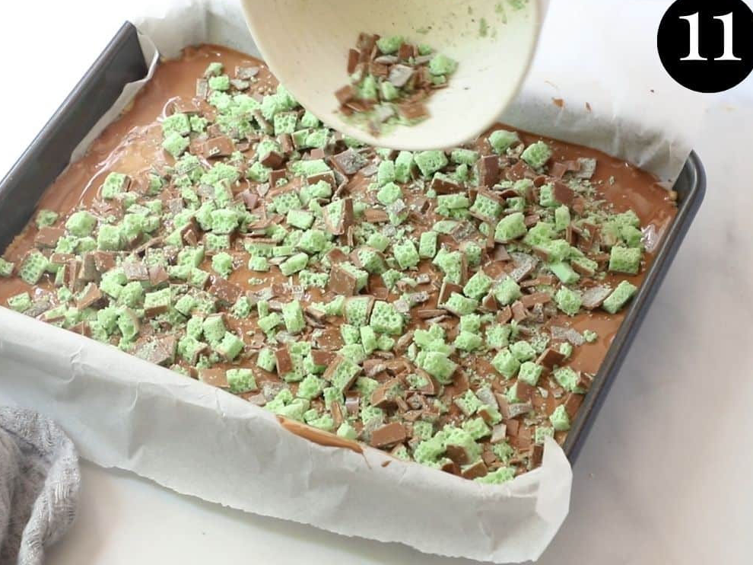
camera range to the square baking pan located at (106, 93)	57 centimetres
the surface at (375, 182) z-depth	55 centimetres
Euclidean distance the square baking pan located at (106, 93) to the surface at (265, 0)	10 centimetres
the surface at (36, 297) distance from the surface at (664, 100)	23 centimetres
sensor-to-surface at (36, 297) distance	53 centimetres
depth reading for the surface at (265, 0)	49 centimetres
